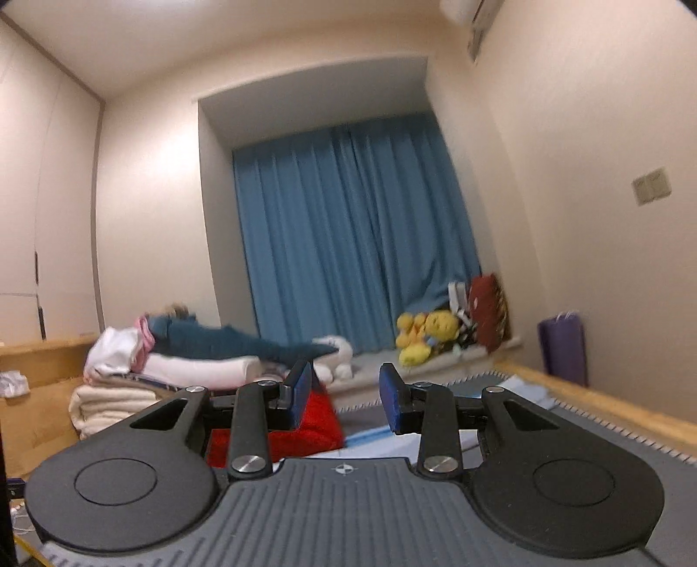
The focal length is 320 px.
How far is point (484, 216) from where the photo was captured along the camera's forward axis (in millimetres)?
1671

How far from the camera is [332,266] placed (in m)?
2.37

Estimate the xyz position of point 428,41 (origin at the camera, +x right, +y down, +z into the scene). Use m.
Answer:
(0.564, -1.745, 1.733)

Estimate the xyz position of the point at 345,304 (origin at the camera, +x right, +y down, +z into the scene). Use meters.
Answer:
(-0.021, 0.090, 2.346)

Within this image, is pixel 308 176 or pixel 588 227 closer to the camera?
pixel 588 227

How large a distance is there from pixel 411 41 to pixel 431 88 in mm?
382

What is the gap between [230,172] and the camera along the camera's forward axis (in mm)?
2278

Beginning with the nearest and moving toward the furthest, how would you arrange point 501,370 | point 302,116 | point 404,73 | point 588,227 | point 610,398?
point 610,398 → point 588,227 → point 501,370 → point 404,73 → point 302,116

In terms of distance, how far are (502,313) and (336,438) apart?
106.5cm

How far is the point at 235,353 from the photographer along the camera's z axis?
1.26 metres

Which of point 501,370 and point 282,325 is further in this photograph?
point 282,325

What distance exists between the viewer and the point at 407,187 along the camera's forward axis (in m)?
2.41

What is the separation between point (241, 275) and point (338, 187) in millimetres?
981

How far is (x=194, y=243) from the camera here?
64.47 inches

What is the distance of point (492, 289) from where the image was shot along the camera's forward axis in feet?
5.13

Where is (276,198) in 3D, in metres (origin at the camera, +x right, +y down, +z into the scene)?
(-0.550, -0.714, 2.390)

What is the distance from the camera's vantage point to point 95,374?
1.08m

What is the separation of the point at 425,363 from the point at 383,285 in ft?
2.88

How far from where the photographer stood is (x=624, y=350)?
983 millimetres

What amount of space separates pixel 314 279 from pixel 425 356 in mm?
1064

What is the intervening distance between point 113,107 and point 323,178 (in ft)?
5.94

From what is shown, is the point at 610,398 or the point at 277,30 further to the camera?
the point at 277,30

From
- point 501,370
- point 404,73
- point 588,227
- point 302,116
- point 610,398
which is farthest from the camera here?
point 302,116
